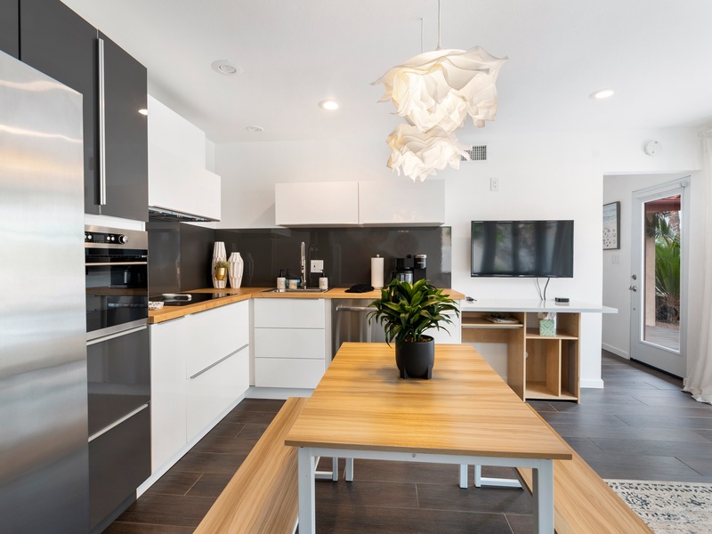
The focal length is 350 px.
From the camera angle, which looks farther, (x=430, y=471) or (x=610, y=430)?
(x=610, y=430)

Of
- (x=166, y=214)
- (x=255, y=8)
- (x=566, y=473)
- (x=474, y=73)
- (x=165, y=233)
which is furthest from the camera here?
(x=165, y=233)

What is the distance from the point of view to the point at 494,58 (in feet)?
3.47

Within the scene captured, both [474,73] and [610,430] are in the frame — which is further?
[610,430]

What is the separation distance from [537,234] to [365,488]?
2.75 meters

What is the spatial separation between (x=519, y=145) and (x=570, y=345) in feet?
6.76

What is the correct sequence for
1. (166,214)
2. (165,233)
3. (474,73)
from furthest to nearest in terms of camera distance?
(165,233) → (166,214) → (474,73)

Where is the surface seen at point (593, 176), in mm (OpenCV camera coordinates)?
(2411, -918, 3478)

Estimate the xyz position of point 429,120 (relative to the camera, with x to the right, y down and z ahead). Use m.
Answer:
(0.27, -0.54, 1.28)

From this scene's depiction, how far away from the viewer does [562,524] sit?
46.2 inches

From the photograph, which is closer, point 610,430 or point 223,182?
point 610,430

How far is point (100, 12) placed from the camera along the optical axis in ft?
5.91

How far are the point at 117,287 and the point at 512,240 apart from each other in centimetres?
323

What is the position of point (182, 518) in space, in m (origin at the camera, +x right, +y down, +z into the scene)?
(-0.85, 1.24, 1.73)

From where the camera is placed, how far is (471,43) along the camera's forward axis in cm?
205

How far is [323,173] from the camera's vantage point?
3760 millimetres

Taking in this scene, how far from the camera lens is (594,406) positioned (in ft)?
9.90

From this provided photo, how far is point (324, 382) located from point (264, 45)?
6.39 ft

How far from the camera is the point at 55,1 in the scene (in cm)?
142

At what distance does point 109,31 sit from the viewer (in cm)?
196

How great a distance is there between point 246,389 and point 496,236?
2795 millimetres

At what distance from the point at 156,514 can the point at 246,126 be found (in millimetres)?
3052

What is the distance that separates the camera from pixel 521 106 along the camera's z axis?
2903 millimetres
